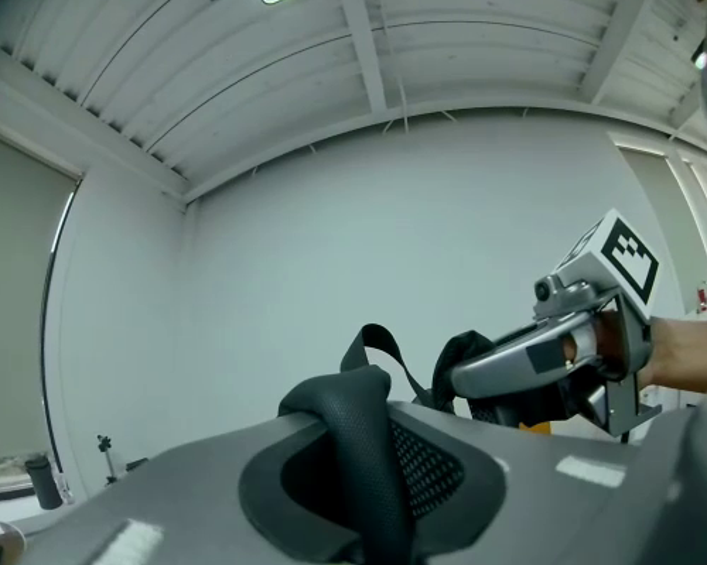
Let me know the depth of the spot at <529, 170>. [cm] 117.5 cm
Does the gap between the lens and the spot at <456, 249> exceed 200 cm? nope
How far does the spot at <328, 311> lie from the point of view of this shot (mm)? 1299 mm
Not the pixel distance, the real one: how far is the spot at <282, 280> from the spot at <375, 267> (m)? 0.647 m
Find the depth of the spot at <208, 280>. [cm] 166.7 cm
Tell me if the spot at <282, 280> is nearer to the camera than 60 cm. nope
